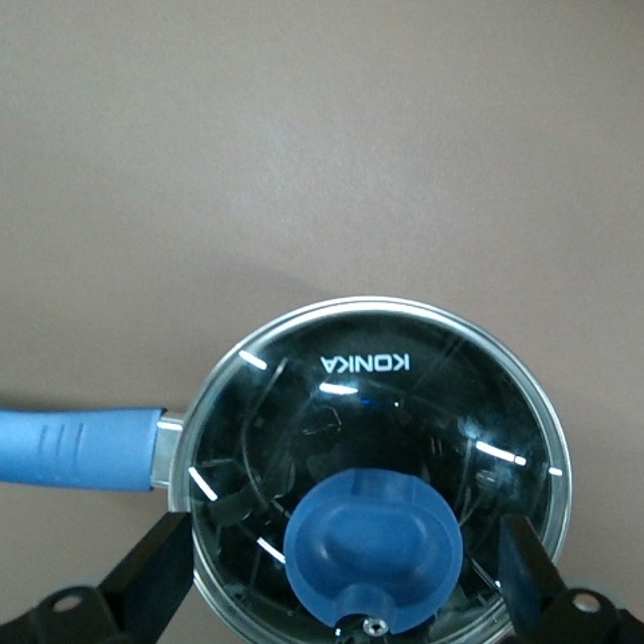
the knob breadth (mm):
60
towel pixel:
Not in this picture
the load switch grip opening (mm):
Not in frame
